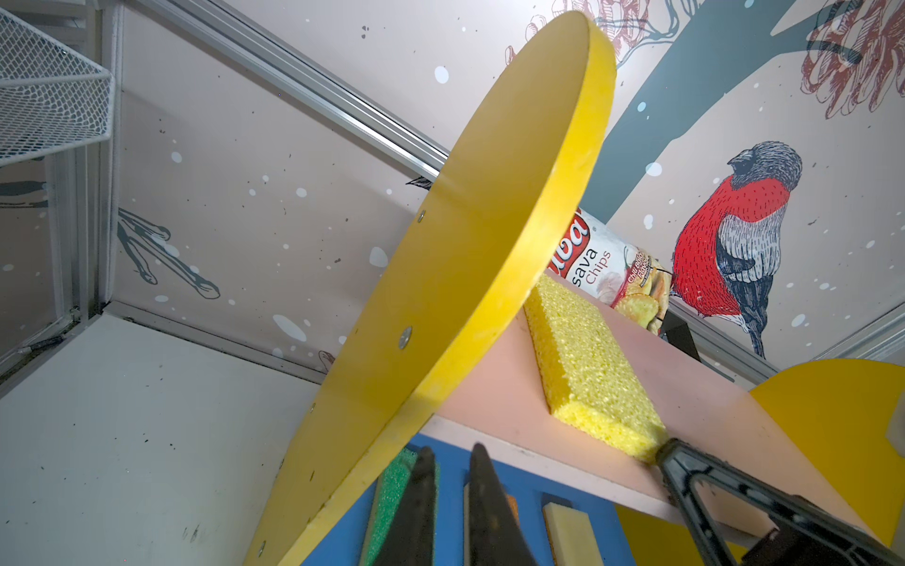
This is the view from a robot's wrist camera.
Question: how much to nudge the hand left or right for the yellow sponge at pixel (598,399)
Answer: 3.0 inches to the right.

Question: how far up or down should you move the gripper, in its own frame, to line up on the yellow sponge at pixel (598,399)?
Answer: 1.4 inches down.

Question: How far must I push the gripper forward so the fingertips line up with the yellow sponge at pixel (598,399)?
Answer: 2.1 inches.

